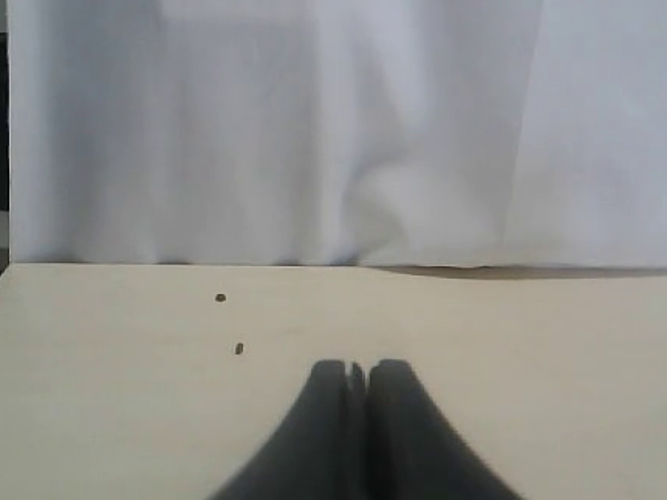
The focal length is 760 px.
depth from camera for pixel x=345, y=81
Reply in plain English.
Measured from the camera, pixel x=345, y=81 is 569 mm away.

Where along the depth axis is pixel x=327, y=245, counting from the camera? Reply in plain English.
In this image, the depth of pixel x=327, y=245 is roughly 623 mm.

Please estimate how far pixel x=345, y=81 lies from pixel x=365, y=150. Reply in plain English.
The Euclidean distance from pixel x=345, y=81 to pixel x=365, y=150 measures 57 mm.

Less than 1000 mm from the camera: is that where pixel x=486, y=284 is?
yes

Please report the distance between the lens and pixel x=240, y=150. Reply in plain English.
Pixel x=240, y=150 has a depth from the camera of 586 mm.

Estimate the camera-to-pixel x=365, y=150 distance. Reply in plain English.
From the viewpoint of this photo, pixel x=365, y=150 is 595 mm away.

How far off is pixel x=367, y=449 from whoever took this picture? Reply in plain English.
Along the camera's viewing axis, pixel x=367, y=449 is 104 mm out.

